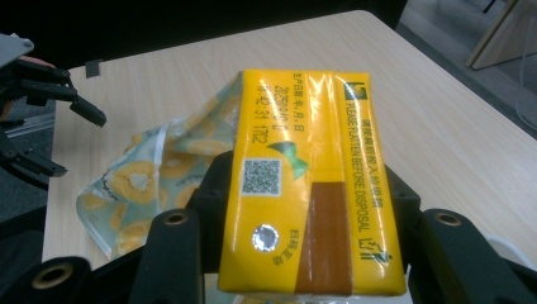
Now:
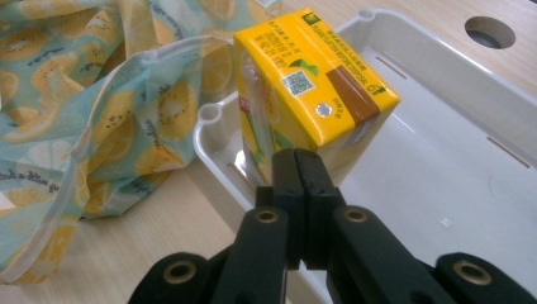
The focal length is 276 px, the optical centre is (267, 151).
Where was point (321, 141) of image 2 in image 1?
moved
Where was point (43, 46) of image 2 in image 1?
[189, 169]
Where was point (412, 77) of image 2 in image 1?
out of view
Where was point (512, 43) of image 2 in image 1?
out of view
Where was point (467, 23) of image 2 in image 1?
out of view
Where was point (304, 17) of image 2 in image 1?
moved
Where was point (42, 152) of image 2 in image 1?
out of view
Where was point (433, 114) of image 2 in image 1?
out of view
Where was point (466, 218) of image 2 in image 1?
out of view
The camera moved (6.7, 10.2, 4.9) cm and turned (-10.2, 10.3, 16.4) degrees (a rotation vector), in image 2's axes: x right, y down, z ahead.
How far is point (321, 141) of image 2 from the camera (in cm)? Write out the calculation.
Same point in image 1: it moved, so can't triangulate
Depth ≈ 8.6 cm
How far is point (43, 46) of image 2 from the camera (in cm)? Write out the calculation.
Same point in image 1: (189, 169)
Lens distortion: small
Without the rotation = (189, 169) rotated by (10.2, -10.3, -16.4) degrees = (135, 150)
Parallax in y = 150 - 46 = 104 px
Pixels from centre = 150 - 151 = -1 px
Depth = (focal length * move down - pixels from centre * move ahead) / parallax = (276 * 10.2 - (-1) * 4.9) / 104 = (2815.2 - (-4.9)) / 104 = 2820.1 / 104 = 27.1 cm
